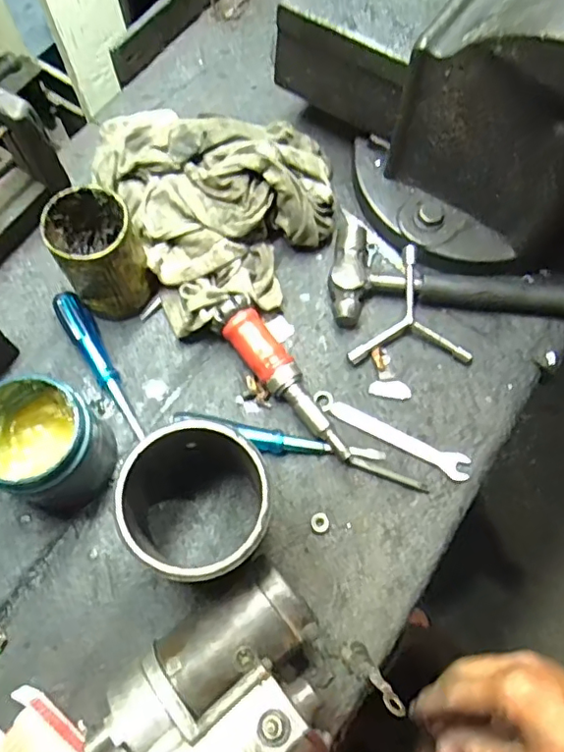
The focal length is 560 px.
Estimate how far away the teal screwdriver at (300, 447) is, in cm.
51.2
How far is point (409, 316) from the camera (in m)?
0.539
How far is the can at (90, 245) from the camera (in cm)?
52.8
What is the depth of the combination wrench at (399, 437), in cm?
52.7
